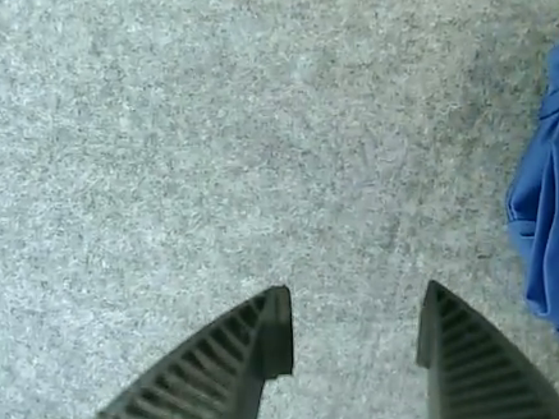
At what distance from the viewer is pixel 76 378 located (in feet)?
0.963

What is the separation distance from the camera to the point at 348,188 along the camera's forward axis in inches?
10.57

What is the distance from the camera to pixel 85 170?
0.946 feet

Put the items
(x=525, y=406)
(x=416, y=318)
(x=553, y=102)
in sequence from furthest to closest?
(x=416, y=318) → (x=553, y=102) → (x=525, y=406)

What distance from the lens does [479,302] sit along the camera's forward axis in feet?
0.856

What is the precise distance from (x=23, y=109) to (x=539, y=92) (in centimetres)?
24.4

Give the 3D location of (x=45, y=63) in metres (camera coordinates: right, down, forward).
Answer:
(-0.112, -0.071, 0.289)

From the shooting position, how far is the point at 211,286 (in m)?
0.281

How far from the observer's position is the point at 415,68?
26.1cm

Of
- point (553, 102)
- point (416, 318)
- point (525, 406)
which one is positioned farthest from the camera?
point (416, 318)

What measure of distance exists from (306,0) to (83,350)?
19.9 centimetres

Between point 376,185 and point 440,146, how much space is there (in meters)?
0.034

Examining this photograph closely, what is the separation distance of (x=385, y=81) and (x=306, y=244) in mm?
85

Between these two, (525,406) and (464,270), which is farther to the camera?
(464,270)

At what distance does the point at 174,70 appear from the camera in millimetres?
279

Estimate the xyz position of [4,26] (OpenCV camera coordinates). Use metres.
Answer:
(-0.132, -0.089, 0.292)

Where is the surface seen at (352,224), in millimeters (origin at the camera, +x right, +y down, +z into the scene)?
(34, 7, 269)

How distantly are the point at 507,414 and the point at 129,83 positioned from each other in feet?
0.792

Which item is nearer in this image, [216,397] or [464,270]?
[216,397]

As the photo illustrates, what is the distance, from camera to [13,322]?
29.8cm

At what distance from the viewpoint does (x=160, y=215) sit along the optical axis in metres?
0.284

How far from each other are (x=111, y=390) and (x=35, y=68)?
0.161 meters
